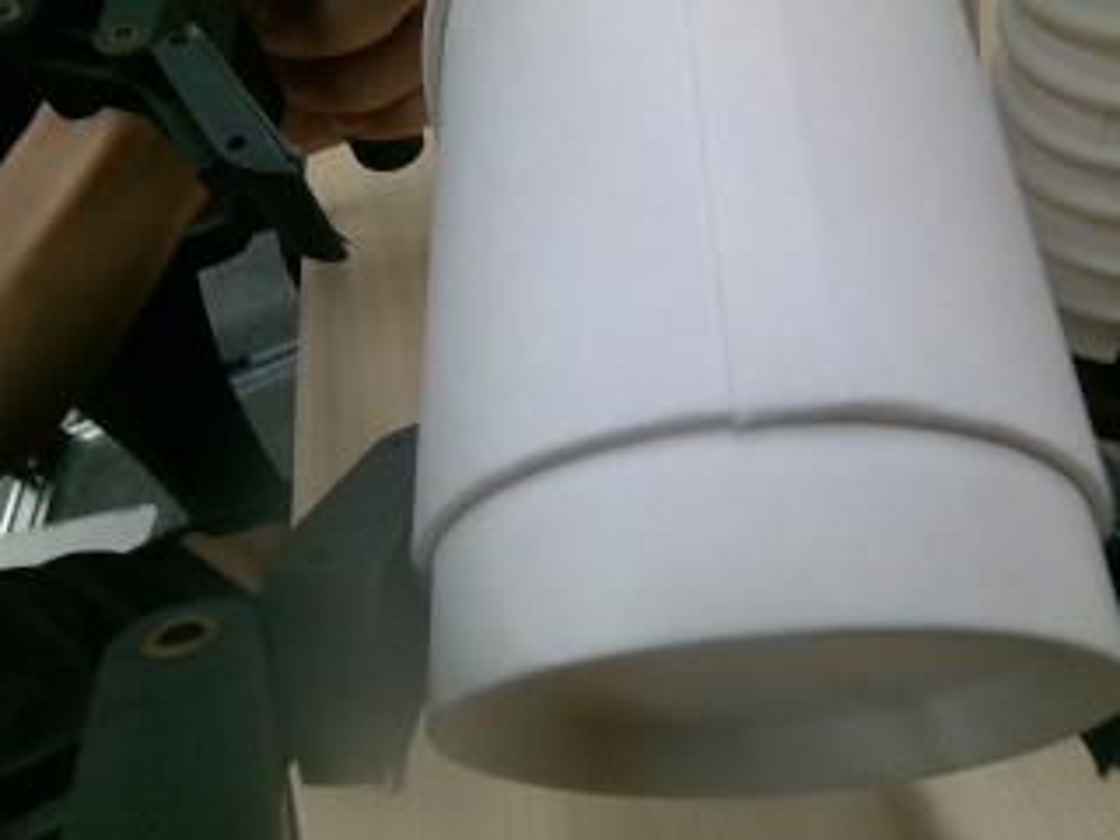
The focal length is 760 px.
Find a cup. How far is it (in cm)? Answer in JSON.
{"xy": [740, 439], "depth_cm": 5.3}
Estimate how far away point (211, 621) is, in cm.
6.2
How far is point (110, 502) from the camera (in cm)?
102.5
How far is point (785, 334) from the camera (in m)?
0.056
